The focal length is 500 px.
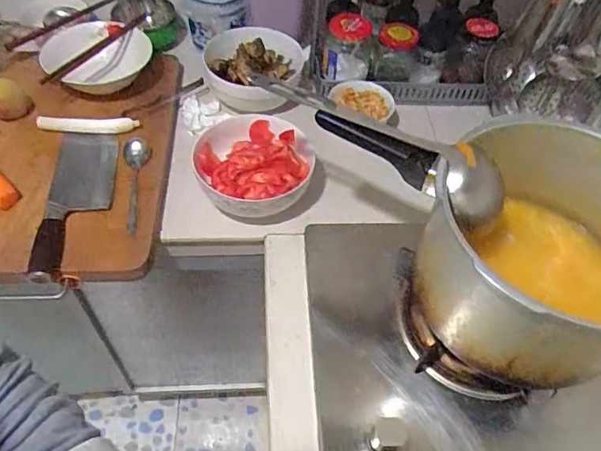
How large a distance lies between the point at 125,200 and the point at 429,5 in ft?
2.474

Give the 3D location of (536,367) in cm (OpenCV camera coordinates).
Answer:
(22.5, 13.5, 48.1)

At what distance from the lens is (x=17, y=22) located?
986mm

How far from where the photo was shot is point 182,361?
1.134m

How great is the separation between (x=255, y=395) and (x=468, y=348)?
0.954m

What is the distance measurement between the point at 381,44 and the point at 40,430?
2.604ft

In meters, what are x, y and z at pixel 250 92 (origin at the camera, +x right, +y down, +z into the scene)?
(-0.085, -0.226, 0.856)

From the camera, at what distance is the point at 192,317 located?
0.967 meters

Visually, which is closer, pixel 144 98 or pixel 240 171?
pixel 240 171

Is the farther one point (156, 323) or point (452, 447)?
point (156, 323)

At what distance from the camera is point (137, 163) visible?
77.0 cm

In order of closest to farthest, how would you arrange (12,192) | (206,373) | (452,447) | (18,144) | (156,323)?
(452,447), (12,192), (18,144), (156,323), (206,373)

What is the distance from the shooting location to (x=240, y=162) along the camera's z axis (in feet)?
2.420

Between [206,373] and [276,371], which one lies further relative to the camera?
[206,373]

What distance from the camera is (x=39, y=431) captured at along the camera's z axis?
32.4 cm

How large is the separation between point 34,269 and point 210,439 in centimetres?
84.3

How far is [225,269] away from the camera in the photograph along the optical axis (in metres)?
0.816

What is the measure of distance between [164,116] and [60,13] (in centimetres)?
36.7

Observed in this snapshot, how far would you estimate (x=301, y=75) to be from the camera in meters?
0.925

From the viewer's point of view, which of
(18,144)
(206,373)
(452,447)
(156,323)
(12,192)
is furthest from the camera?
(206,373)

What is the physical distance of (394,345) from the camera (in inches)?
25.92

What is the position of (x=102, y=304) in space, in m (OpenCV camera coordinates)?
(-0.361, 0.144, 0.916)

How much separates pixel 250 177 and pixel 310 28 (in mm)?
499
